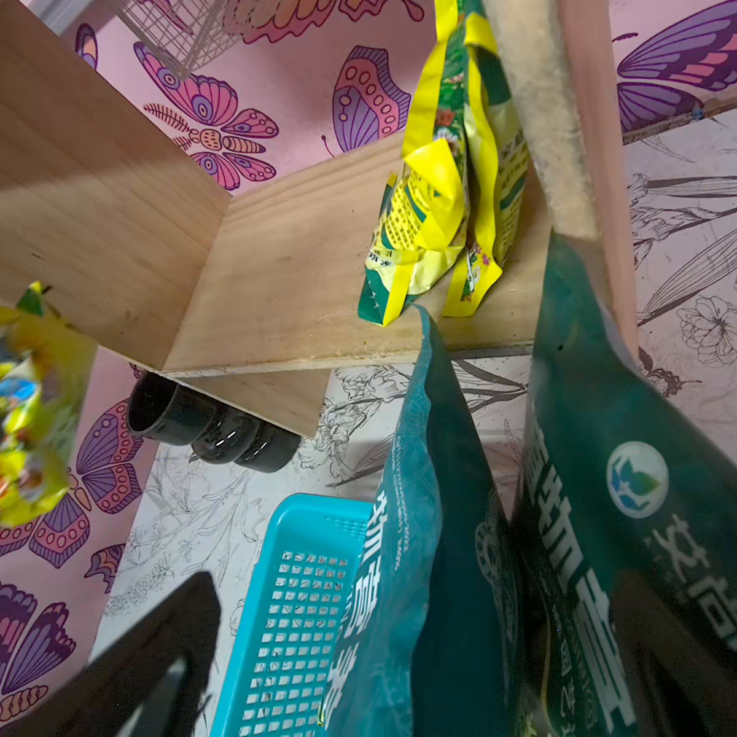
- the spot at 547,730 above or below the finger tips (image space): below
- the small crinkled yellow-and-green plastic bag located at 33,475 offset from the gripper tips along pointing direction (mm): 63
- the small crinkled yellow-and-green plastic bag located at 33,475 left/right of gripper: left
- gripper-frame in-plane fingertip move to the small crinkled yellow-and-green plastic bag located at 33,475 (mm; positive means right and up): (-152, -22)
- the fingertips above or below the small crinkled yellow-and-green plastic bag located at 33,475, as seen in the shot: below
